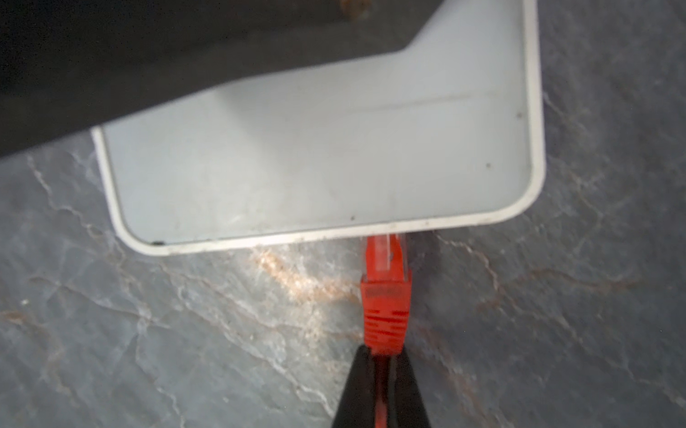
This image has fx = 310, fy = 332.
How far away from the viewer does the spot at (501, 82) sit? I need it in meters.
0.06 m or so.
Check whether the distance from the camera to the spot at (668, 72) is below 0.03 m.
no
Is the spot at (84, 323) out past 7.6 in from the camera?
no
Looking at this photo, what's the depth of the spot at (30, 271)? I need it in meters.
The spot at (30, 271) sits about 0.12 m away.
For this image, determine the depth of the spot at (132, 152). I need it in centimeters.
Maybe 9 cm.
